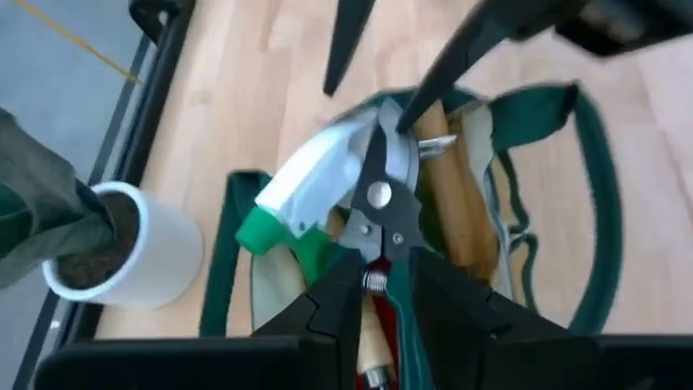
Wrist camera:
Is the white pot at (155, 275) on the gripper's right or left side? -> Left, judging by the image.
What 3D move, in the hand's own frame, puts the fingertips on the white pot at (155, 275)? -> Shift 16.4 cm to the left, 9.5 cm down and 14.1 cm forward.
